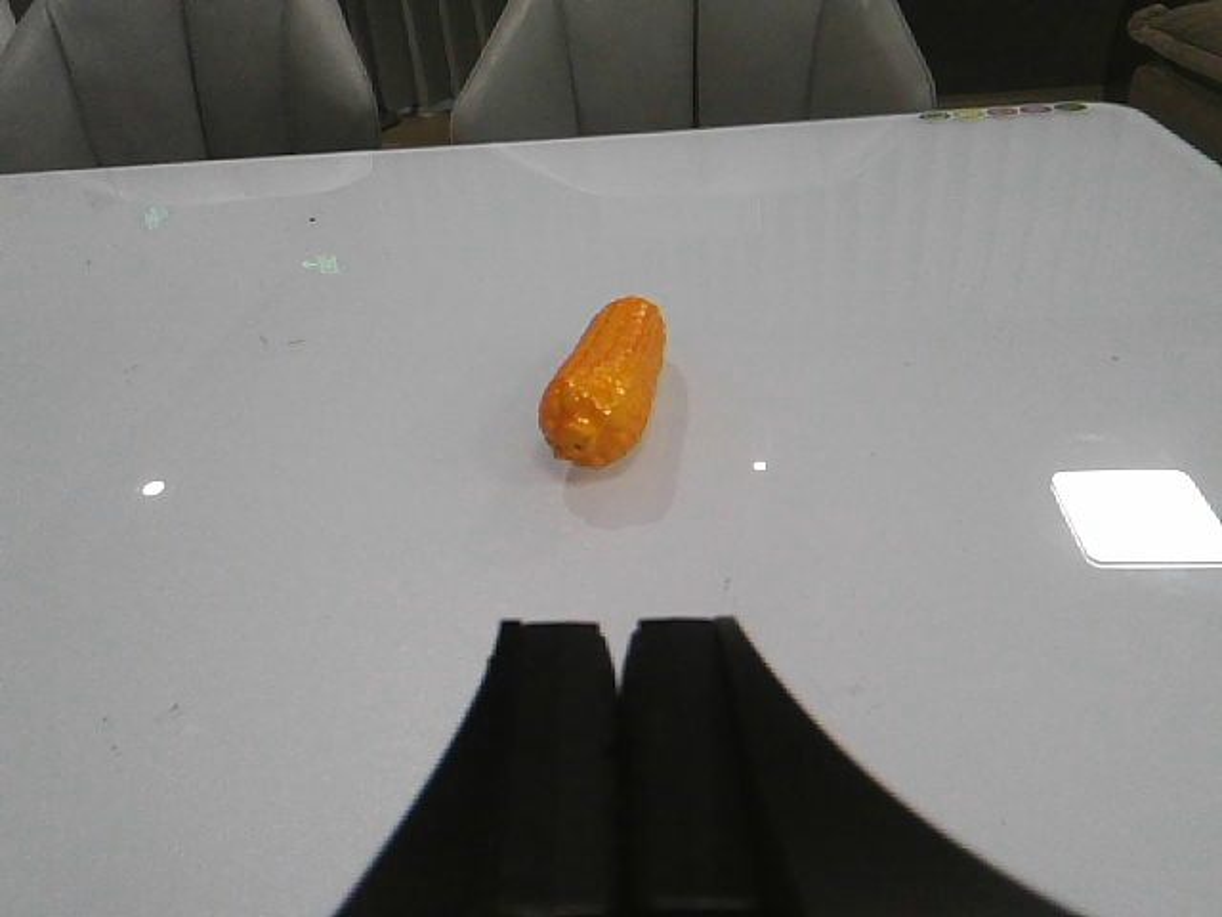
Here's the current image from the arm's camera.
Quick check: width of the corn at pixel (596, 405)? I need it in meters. Roughly 0.04m.
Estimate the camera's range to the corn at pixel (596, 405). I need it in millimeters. Roughly 400mm.
